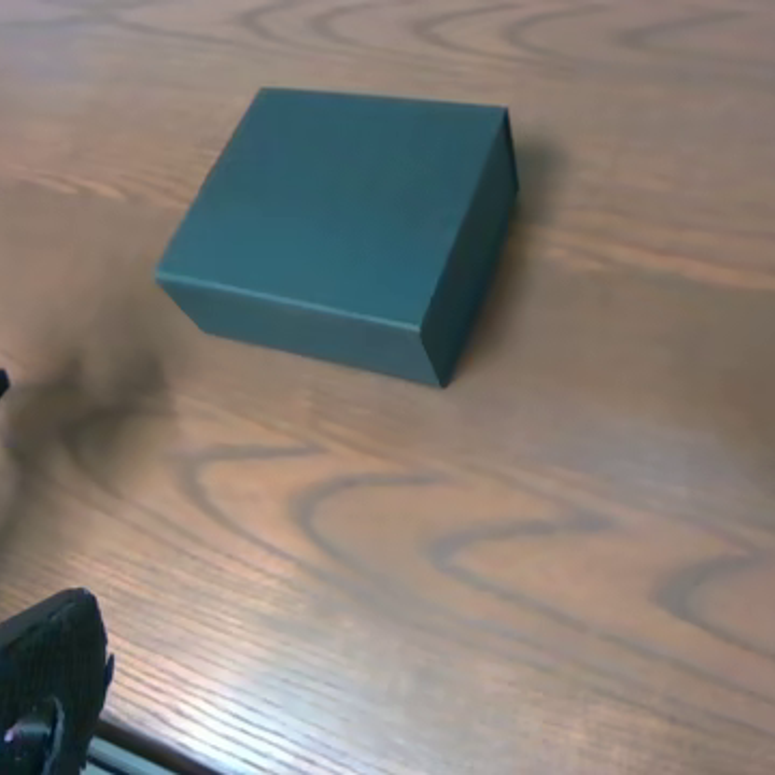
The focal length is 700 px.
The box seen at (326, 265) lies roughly 14.8 in from the fingertips.
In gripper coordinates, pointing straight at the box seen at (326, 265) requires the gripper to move down.
